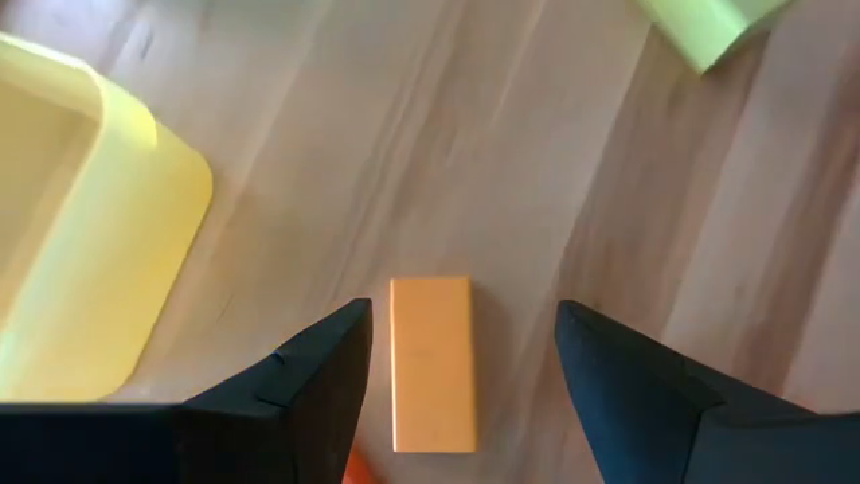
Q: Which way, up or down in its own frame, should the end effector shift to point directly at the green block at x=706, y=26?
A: Up
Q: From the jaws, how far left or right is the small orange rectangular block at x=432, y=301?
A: Left: 1.1 centimetres
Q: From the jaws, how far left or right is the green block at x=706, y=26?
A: Right: 8.7 centimetres
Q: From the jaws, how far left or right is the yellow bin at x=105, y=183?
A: Left: 10.7 centimetres
